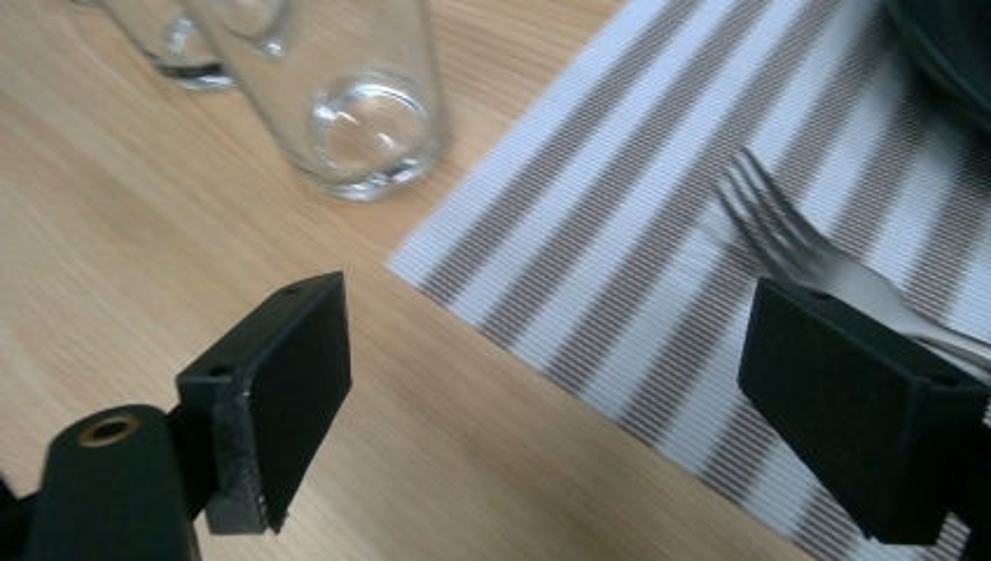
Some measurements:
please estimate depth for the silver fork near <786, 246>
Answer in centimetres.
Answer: ~14.6 centimeters
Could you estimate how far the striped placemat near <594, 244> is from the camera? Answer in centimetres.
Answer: ~15.5 centimeters
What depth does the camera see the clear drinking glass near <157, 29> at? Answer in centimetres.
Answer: ~18.1 centimeters
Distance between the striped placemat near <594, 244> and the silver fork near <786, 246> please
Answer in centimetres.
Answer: ~5.4 centimeters
